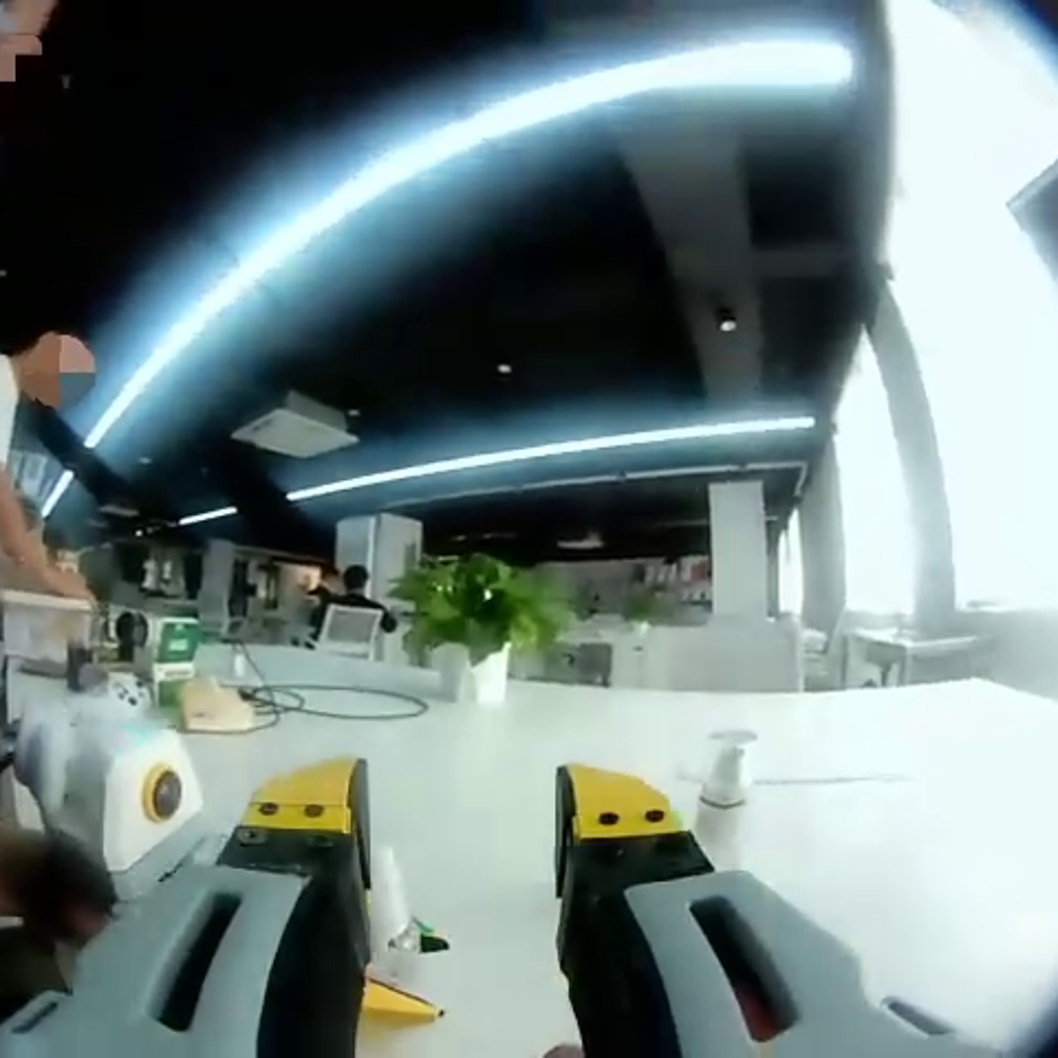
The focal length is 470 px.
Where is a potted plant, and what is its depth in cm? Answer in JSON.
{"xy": [470, 607], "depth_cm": 89.9}
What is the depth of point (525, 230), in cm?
190.8
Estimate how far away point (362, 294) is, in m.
2.349
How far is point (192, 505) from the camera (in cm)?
503.0
